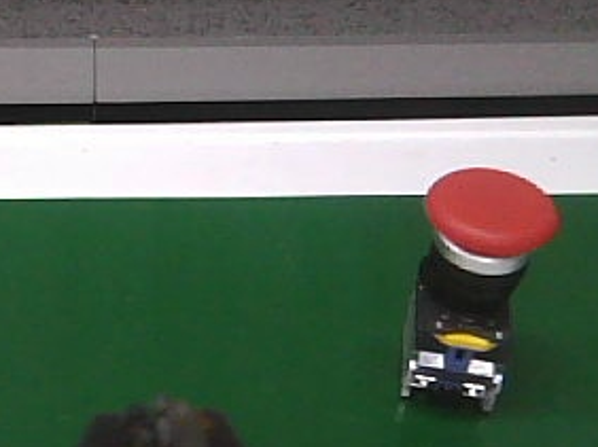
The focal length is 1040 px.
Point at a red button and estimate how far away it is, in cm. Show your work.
Pixel: (497, 215)
Edges: (427, 196), (556, 229)
Span in pixels = √((556 − 427)² + (229 − 196)²) = 133 px
True span ≈ 4.0 cm
Depth = focal length × true span ÷ span in pixels = 1040 × 4.0 ÷ 133 = 31.3 cm
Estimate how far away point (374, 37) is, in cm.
56.4
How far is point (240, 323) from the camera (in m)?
0.377
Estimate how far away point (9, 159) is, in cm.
56.8
